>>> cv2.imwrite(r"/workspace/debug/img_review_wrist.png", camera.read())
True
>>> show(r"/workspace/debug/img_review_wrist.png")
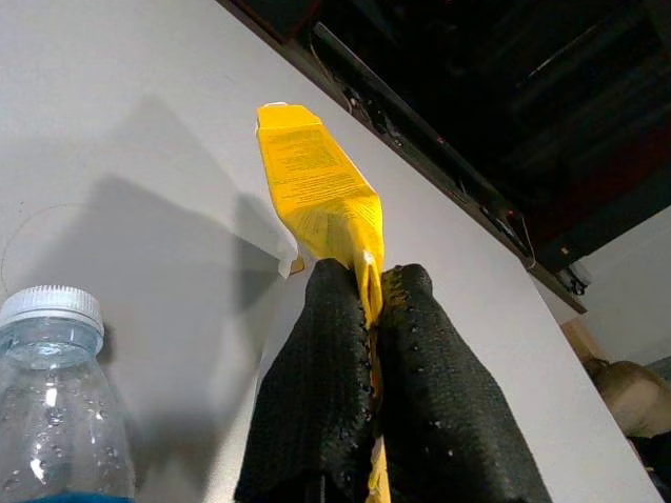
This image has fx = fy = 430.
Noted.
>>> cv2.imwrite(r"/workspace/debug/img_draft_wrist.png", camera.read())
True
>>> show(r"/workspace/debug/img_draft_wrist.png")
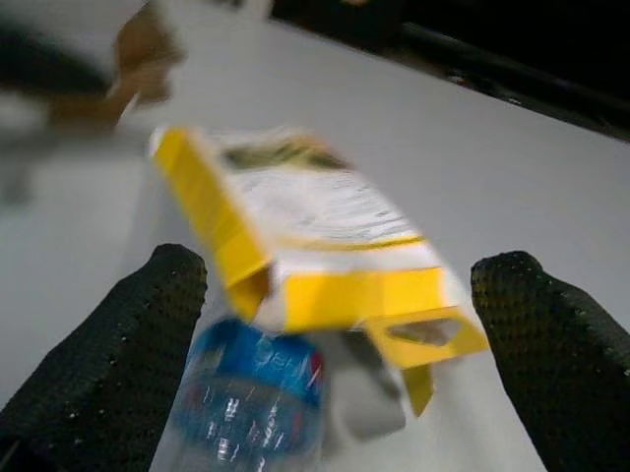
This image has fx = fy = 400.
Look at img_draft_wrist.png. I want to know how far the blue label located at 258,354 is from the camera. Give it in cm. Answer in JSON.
{"result_cm": 12.3}
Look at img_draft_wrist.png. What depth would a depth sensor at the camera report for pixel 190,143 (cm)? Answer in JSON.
{"result_cm": 20.7}
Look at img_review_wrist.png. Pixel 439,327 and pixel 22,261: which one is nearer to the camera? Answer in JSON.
{"result": "pixel 439,327"}
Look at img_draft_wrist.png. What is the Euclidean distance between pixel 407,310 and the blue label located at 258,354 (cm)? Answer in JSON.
{"result_cm": 5.4}
